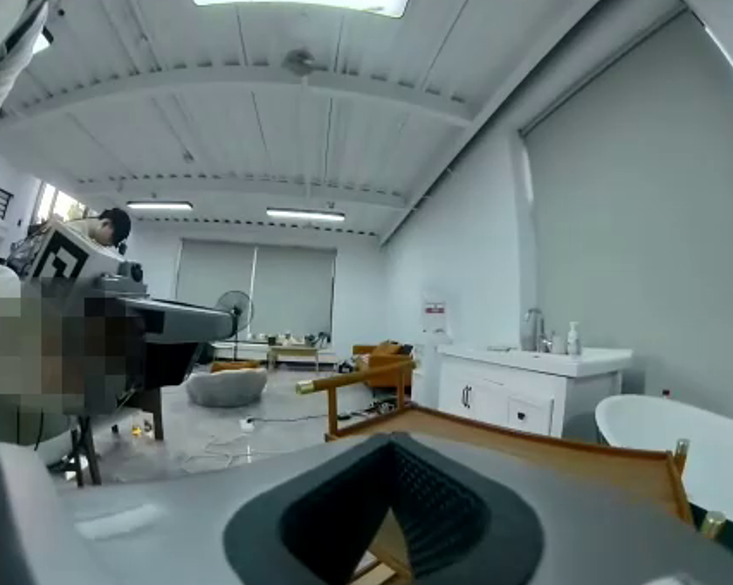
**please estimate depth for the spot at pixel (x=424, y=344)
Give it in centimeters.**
~262.4 cm.

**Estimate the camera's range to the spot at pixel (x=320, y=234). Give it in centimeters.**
~576.1 cm.

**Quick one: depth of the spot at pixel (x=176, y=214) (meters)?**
~4.851 m.

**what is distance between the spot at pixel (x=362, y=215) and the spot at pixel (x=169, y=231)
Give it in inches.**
~174.2 in.

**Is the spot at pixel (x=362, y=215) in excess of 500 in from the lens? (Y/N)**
N.

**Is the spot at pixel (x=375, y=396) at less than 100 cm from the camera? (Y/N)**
N.

